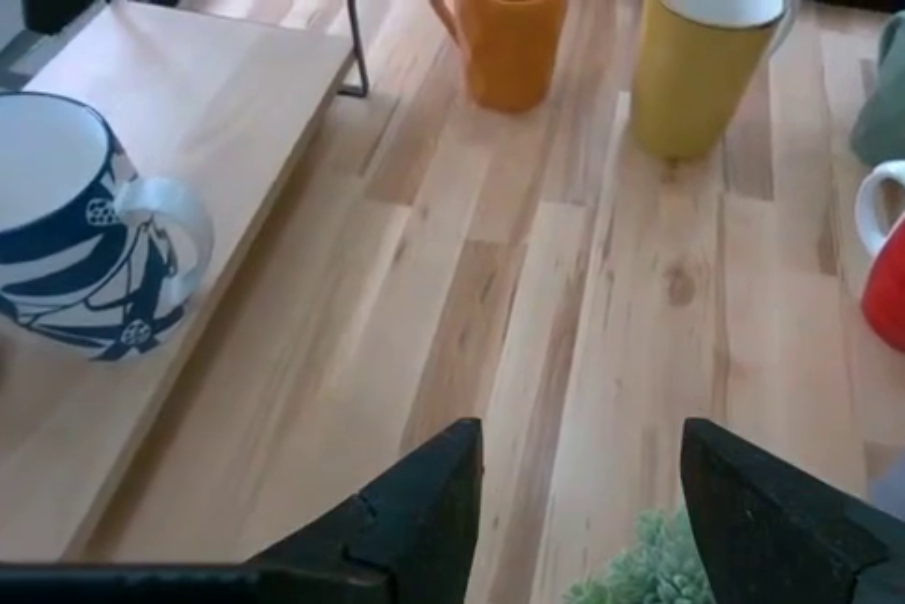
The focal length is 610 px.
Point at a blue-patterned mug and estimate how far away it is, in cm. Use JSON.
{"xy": [51, 240], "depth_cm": 23.1}
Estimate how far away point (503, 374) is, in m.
0.373
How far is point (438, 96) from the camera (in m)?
0.506
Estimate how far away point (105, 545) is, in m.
0.304
